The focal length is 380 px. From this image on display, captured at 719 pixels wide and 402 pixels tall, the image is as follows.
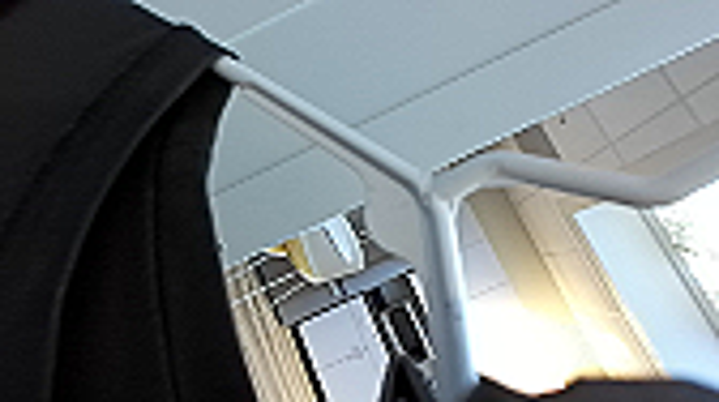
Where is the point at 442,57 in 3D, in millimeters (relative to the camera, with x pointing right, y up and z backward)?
(106, 184, -458)

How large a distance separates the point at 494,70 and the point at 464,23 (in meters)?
0.07

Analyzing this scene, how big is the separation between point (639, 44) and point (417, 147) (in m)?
0.29

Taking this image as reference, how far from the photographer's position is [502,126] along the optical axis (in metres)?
0.46

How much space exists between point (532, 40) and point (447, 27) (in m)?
0.10

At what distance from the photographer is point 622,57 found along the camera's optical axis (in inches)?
17.91

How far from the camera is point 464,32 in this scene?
45.5 centimetres

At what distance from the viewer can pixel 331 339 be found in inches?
114.11

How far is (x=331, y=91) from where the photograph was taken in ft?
1.50

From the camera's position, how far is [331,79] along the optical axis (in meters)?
0.45

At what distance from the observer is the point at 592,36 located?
1.498 feet

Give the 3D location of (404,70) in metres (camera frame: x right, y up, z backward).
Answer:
(0.060, 0.169, -0.459)

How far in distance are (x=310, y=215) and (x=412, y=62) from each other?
22.4cm

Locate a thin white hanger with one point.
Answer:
(430,203)

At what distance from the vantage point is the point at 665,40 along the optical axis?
45.3 centimetres

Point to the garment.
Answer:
[96,215]
